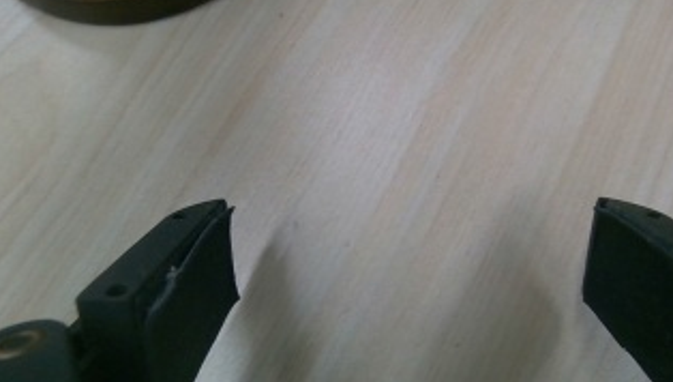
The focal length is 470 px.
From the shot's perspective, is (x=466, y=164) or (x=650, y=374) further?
(x=466, y=164)

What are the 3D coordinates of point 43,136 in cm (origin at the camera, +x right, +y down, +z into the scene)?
(-8.2, -1.5, 13.5)

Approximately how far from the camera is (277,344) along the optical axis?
11.2 centimetres

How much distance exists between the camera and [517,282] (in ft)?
0.366

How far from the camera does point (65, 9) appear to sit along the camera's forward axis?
14.0cm

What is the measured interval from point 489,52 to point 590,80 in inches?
1.15

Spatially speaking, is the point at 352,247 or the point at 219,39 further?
the point at 219,39

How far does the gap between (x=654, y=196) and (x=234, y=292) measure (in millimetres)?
109

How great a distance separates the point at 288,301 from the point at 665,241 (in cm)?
8.0

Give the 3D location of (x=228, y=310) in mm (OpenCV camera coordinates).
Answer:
(-24, 26, 104)

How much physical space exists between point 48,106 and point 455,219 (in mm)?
119

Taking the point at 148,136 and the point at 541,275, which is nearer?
the point at 541,275

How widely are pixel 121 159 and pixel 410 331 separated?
9.0 cm

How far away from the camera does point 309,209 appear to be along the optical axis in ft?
0.400

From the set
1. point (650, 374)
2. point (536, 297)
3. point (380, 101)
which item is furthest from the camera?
point (380, 101)

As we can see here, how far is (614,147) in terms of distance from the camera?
4.75 inches

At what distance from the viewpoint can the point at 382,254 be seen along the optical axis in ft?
0.382

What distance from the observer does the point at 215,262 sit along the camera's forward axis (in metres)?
0.088

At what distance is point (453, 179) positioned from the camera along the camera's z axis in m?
0.121

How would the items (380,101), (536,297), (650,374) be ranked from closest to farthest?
(650,374) → (536,297) → (380,101)

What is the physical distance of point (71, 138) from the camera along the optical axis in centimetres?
13.4

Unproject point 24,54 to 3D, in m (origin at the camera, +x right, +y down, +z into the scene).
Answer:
(-0.093, -0.041, 0.144)

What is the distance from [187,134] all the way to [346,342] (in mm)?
71
